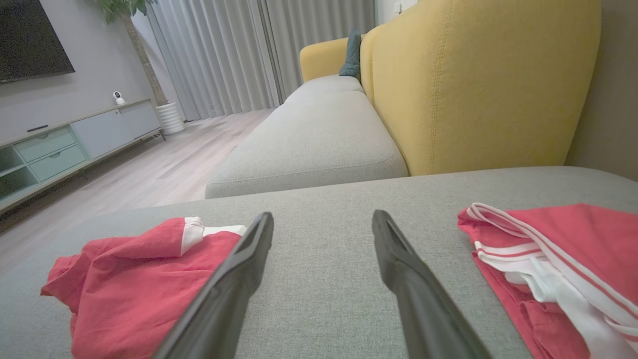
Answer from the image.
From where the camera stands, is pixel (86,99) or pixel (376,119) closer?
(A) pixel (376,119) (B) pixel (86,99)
A
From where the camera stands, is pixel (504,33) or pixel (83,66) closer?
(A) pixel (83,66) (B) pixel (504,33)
B
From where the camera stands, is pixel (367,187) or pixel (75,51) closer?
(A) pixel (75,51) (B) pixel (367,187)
B
